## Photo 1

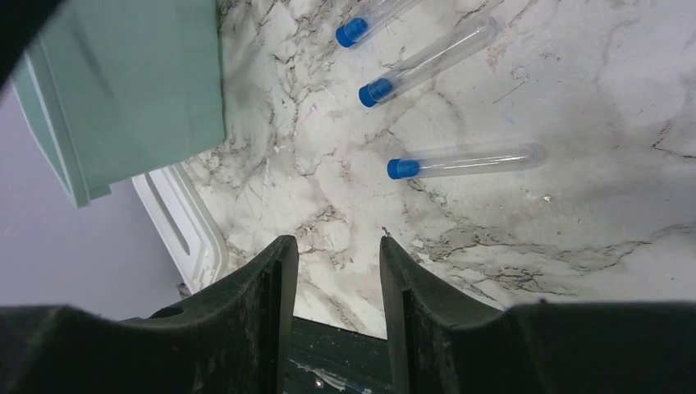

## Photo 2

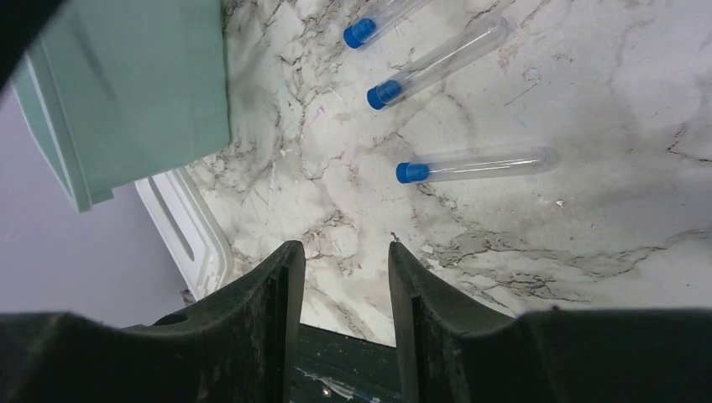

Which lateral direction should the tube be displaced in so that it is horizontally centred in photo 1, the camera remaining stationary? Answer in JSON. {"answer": "left"}
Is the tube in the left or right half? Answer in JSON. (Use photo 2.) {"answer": "right"}
